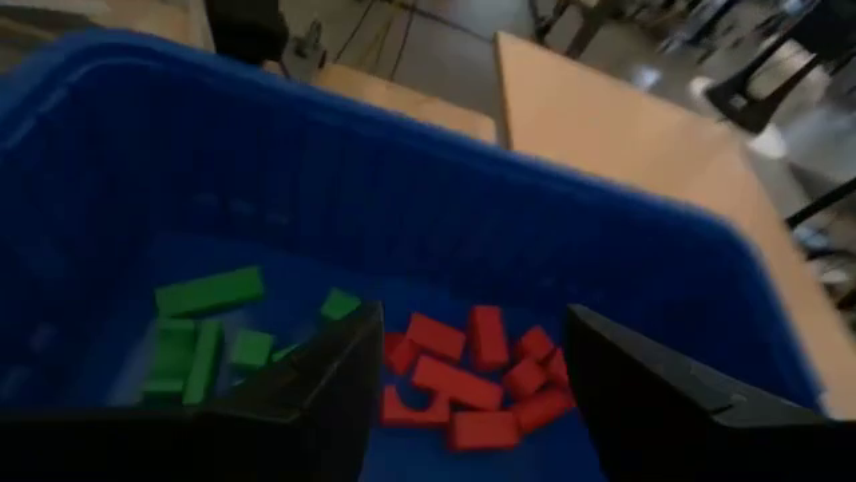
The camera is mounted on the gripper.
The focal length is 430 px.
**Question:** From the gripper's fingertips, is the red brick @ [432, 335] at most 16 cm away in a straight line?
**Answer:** no

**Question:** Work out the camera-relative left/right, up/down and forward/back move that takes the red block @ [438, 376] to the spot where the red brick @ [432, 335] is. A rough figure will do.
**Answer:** left by 0 cm, then up by 4 cm, then forward by 2 cm

